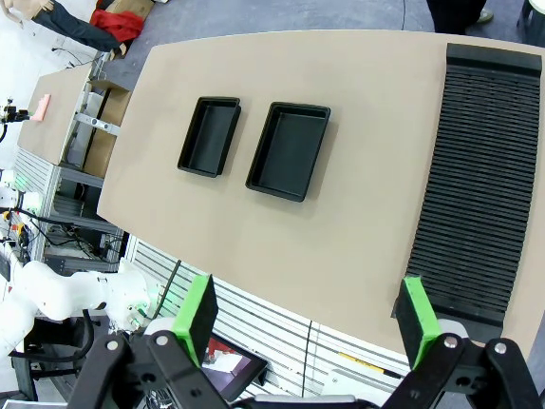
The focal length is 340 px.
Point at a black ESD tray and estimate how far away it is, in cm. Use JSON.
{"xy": [212, 127], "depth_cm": 80.4}
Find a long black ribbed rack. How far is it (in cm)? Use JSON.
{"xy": [478, 197], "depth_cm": 49.3}
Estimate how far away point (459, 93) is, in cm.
53.6
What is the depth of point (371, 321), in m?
0.550
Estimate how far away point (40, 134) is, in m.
1.755
